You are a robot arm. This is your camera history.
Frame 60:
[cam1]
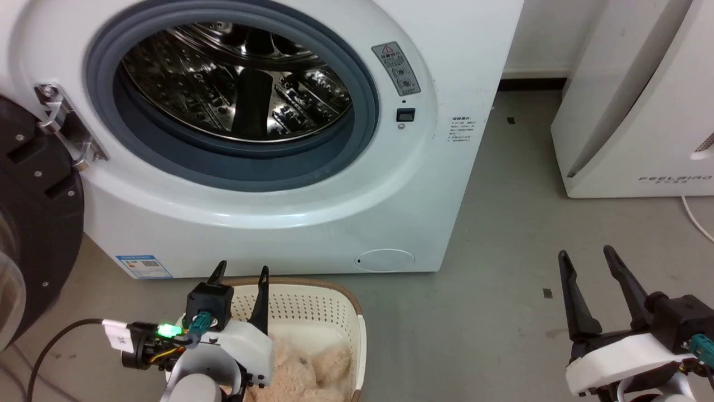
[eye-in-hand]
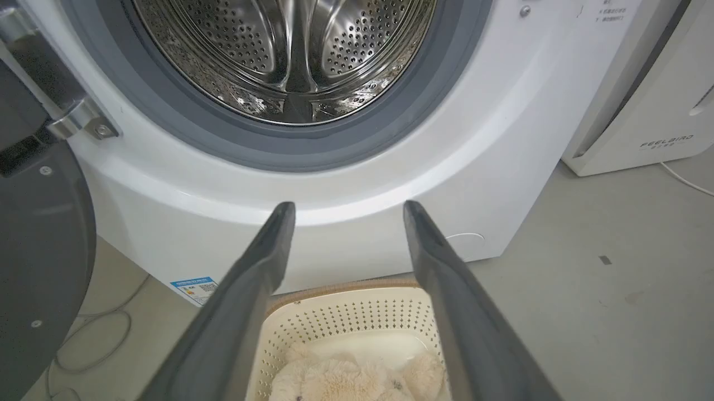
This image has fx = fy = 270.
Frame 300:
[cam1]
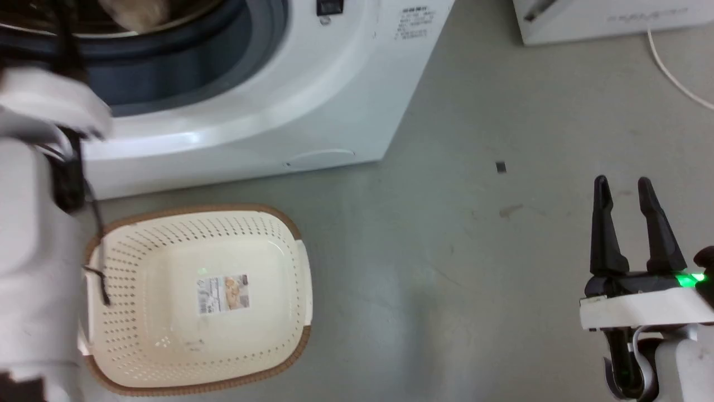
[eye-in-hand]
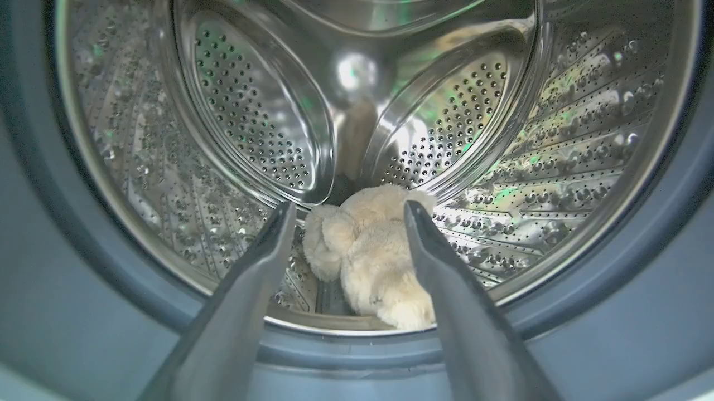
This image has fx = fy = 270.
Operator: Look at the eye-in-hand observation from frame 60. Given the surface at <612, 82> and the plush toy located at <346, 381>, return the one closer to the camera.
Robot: The nearer to the camera, of the surface at <612, 82> and the plush toy located at <346, 381>, is the plush toy located at <346, 381>.
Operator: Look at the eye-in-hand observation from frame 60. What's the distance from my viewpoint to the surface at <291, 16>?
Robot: Relative to the camera, the surface at <291, 16> sits at a depth of 0.550 metres.
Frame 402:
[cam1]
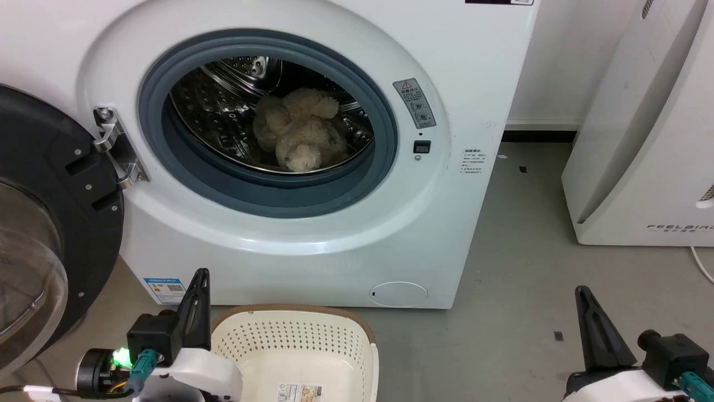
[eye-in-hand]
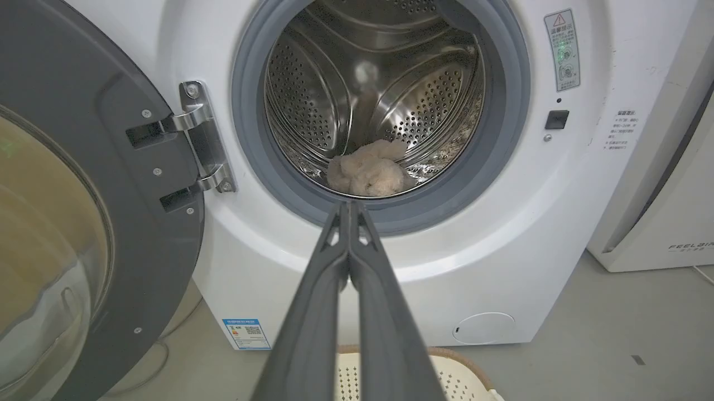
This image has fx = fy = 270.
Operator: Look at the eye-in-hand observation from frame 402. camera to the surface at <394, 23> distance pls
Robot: Along the camera's viewing axis, the surface at <394, 23> is 0.587 metres out.
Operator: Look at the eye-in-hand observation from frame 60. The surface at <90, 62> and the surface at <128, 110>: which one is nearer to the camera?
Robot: Depth-wise, of the surface at <90, 62> and the surface at <128, 110>, the nearer is the surface at <90, 62>.
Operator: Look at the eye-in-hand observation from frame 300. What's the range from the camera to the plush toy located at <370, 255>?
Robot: In camera coordinates, the plush toy located at <370, 255> has a depth of 0.276 metres.
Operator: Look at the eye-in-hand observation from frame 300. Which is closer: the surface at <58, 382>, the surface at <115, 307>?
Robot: Of the surface at <58, 382> and the surface at <115, 307>, the one in front from the camera's view is the surface at <58, 382>.
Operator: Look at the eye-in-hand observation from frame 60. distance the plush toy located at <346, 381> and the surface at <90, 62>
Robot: The plush toy located at <346, 381> and the surface at <90, 62> are 0.411 metres apart.
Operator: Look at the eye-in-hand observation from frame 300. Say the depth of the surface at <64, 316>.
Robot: The range from the camera to the surface at <64, 316> is 0.114 metres.
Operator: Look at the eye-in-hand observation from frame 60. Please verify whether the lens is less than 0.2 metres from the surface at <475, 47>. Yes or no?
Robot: no
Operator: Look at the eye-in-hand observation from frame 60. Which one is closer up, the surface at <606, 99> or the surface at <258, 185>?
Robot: From the camera's viewpoint, the closer of the surface at <606, 99> and the surface at <258, 185> is the surface at <258, 185>.
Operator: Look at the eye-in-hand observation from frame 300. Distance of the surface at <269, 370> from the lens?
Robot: The surface at <269, 370> has a depth from the camera of 0.187 metres.
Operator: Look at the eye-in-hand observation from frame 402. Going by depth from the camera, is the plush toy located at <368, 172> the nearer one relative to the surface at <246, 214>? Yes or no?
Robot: no
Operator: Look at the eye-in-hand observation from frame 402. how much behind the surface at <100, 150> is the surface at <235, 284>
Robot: Relative to the camera, the surface at <235, 284> is deeper than the surface at <100, 150> by 0.209 metres.
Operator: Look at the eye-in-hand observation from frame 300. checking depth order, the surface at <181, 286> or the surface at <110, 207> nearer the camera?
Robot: Measured from the camera, the closer of the surface at <181, 286> and the surface at <110, 207> is the surface at <110, 207>.
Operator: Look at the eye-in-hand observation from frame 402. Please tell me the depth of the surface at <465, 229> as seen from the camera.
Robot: The image puts the surface at <465, 229> at a depth of 0.400 metres.
